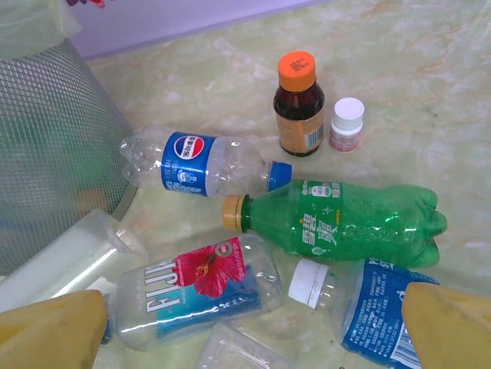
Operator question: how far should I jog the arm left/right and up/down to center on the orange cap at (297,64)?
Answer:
3.6 centimetres to the right; 6.0 centimetres up.
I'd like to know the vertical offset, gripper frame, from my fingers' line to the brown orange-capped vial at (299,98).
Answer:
3.5 centimetres up.
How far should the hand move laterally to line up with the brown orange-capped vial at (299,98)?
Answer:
4.0 centimetres to the right.
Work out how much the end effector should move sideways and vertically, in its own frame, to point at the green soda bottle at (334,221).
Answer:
5.8 centimetres to the right; 3.7 centimetres down.
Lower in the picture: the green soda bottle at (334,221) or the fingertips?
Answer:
The fingertips.
